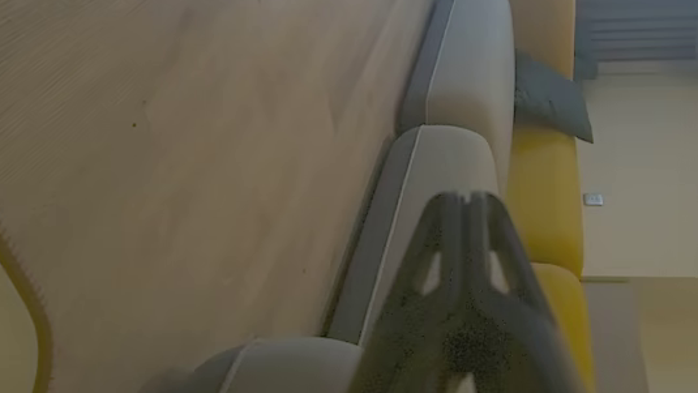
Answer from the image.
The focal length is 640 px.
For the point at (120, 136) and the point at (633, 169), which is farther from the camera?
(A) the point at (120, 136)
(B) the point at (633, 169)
B
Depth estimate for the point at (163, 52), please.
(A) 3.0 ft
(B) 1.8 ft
A
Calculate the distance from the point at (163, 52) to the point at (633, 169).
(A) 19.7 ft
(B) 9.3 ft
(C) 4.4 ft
B
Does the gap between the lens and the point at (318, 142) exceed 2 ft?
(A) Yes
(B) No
A
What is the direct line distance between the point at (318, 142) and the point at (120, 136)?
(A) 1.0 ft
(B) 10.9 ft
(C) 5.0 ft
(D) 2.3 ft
D
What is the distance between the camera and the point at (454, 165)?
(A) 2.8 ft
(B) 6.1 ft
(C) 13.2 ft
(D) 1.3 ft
B
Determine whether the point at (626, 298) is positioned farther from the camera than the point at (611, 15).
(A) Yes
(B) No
B
